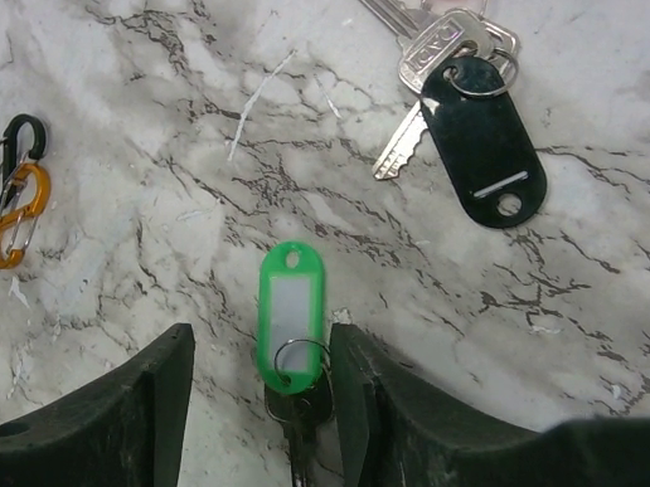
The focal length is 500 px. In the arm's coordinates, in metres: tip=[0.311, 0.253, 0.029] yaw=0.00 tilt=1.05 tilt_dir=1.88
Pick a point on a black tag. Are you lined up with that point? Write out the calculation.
Black tag: at (485, 146)
Where the gripper would land if lowered vertically: (283, 331)
Error right in the image ≈ 0.064 m
Error up in the image ≈ 0.050 m
Image right, in the arm's axes = (cos(yaw), sin(yaw)) = (cos(0.00), sin(0.00)) = (1.000, 0.000)
Image up, in the arm's axes = (-sin(yaw), cos(yaw)) = (0.000, 1.000)
Move = error right × image right + error up × image up = 0.064 × (1.000, 0.000) + 0.050 × (0.000, 1.000) = (0.064, 0.050) m
Target = tip + move = (0.311, 0.253) + (0.064, 0.050) = (0.375, 0.303) m
Distance to move = √(0.064² + 0.050²) = 0.081 m
Lined up (within 0.02 m)? 0.081 ≥ 0.02, so no
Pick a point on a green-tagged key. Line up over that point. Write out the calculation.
Green-tagged key: at (291, 269)
Where the gripper would land if lowered vertically: (283, 331)
Error right in the image ≈ 0.003 m
Error up in the image ≈ 0.020 m
Image right, in the arm's axes = (cos(yaw), sin(yaw)) = (cos(0.00), sin(0.00)) = (1.000, 0.000)
Image up, in the arm's axes = (-sin(yaw), cos(yaw)) = (0.000, 1.000)
Move = error right × image right + error up × image up = 0.003 × (1.000, 0.000) + 0.020 × (0.000, 1.000) = (0.003, 0.020) m
Target = tip + move = (0.311, 0.253) + (0.003, 0.020) = (0.314, 0.273) m
Distance to move = √(0.003² + 0.020²) = 0.02022 m
Lined up to begin with (within 0.02 m)? 0.02022 ≥ 0.02, so no
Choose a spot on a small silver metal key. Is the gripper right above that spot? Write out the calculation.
Small silver metal key: at (302, 413)
Where the gripper would land if lowered vertically: (283, 331)
Error right in the image ≈ 0.007 m
Error up in the image ≈ -0.026 m
Image right, in the arm's axes = (cos(yaw), sin(yaw)) = (cos(0.00), sin(0.00)) = (1.000, 0.000)
Image up, in the arm's axes = (-sin(yaw), cos(yaw)) = (0.000, 1.000)
Move = error right × image right + error up × image up = 0.007 × (1.000, 0.000) + (-0.026) × (0.000, 1.000) = (0.007, -0.026) m
Target = tip + move = (0.311, 0.253) + (0.007, -0.026) = (0.318, 0.227) m
Distance to move = √(0.007² + (-0.026)²) = 0.027 m
Lined up (within 0.02 m)? 0.027 ≥ 0.02, so no
